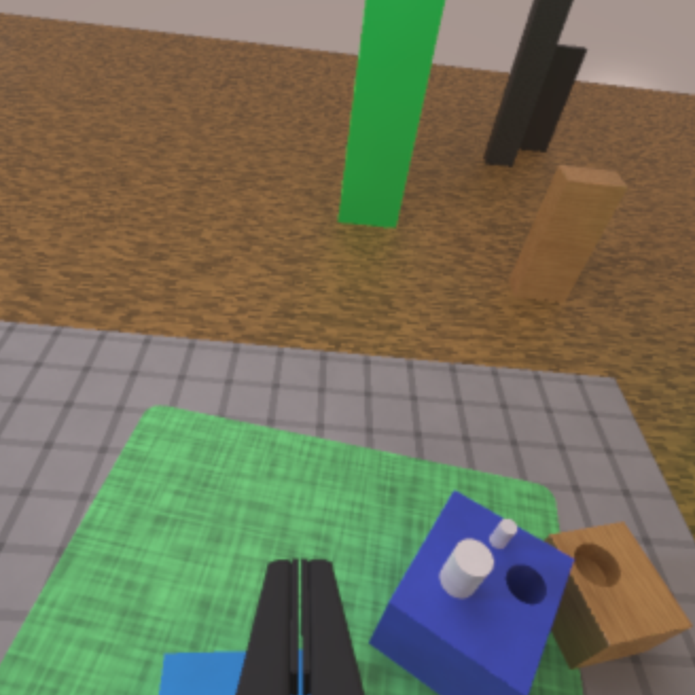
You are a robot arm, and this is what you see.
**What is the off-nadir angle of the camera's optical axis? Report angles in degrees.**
48

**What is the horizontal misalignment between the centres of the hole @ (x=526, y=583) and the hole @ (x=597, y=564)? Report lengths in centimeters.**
6.8

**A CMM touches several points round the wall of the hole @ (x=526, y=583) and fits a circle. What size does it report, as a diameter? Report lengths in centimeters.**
2.4

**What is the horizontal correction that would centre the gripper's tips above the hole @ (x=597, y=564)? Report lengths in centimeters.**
22.4

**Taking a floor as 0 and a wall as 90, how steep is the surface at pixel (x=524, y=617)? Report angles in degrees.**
0

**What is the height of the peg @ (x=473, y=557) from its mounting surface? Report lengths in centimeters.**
3.1

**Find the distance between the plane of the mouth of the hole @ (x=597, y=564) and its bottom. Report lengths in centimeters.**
1.8

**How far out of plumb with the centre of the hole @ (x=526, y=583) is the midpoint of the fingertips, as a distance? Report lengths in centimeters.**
15.6

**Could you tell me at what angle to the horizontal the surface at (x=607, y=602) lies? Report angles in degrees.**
0

